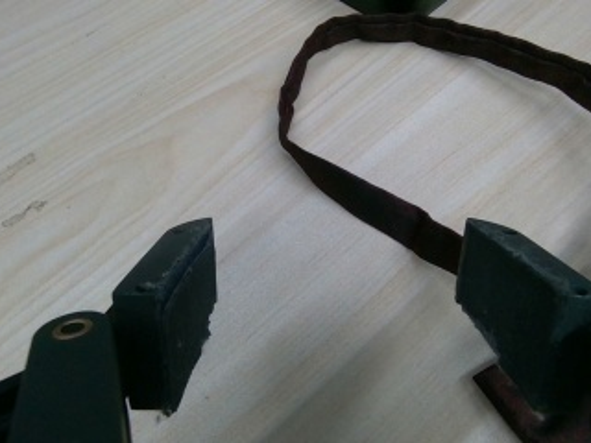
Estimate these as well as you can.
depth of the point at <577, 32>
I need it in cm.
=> 18.5cm.
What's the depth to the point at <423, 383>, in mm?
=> 125mm.
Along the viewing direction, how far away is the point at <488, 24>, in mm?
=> 192mm.
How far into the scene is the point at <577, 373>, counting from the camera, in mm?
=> 69mm.
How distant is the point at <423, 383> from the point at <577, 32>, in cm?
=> 17.8cm.
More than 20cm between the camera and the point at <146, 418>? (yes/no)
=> No.
